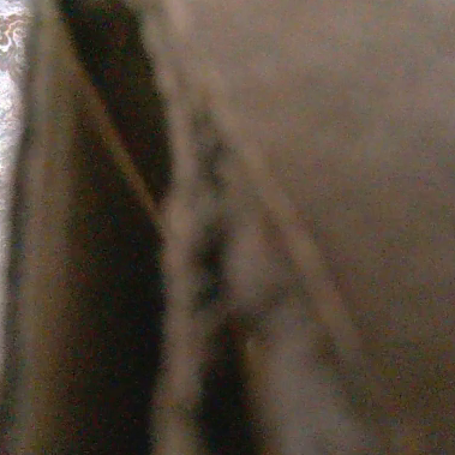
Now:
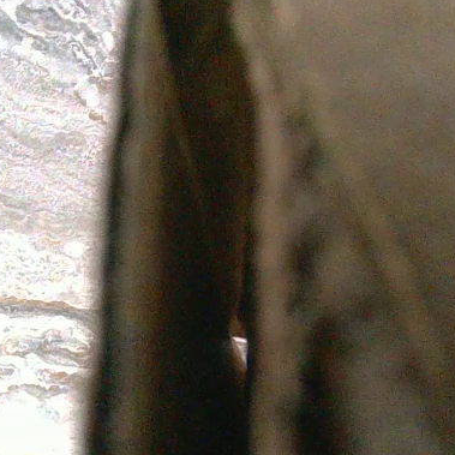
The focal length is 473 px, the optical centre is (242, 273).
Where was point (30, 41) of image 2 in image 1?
out of view
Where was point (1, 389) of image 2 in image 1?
out of view
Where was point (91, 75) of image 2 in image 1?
out of view
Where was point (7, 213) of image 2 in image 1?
out of view
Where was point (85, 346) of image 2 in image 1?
out of view
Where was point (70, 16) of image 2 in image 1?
out of view
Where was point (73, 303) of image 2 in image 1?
out of view
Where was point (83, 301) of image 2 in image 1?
out of view
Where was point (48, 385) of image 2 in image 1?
out of view
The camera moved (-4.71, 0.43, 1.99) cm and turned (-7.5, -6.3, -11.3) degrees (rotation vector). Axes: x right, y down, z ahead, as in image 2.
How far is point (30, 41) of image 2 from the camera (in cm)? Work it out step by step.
Same point in image 1: out of view, so can't triangulate
Estimated depth ≈ 27.4 cm
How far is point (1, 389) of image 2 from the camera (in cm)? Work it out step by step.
Same point in image 1: out of view, so can't triangulate
Estimated depth ≈ 30.7 cm
